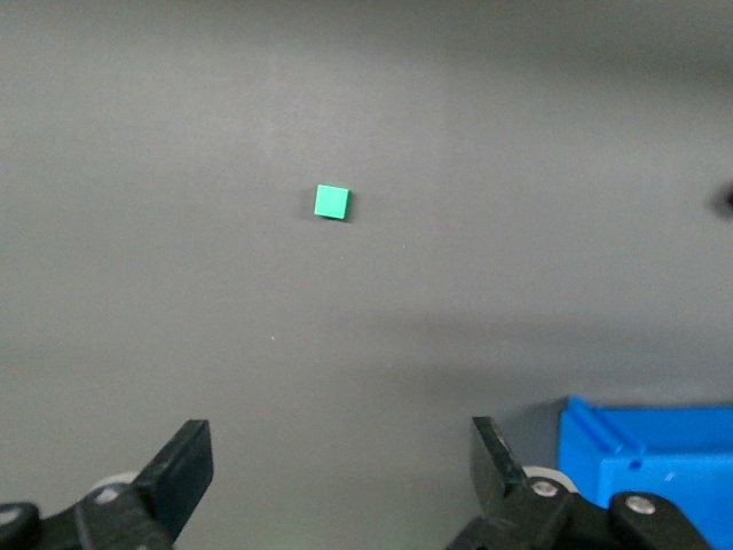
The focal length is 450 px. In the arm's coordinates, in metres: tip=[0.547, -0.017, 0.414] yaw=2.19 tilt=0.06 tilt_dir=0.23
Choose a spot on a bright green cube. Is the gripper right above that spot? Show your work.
Bright green cube: at (332, 199)
Going straight down, the gripper lands at: (370, 280)
Gap right in the image ≈ -0.042 m
Gap up in the image ≈ 0.103 m
Image right, in the arm's axes = (cos(yaw), sin(yaw)) = (cos(2.19), sin(2.19)) = (-0.580, 0.814)
Image up, in the arm's axes = (-sin(yaw), cos(yaw)) = (-0.814, -0.580)
Move = gap right · image right + gap up · image up = -0.042 · (-0.580, 0.814) + 0.103 · (-0.814, -0.580) = (-0.059, -0.094) m
Target = tip + move = (0.547, -0.017) + (-0.059, -0.094) = (0.488, -0.111) m
Length of the move = √((-0.059)² + (-0.094)²) = 0.111 m
Lined up (within 0.02 m)? 0.111 ≥ 0.02, so no
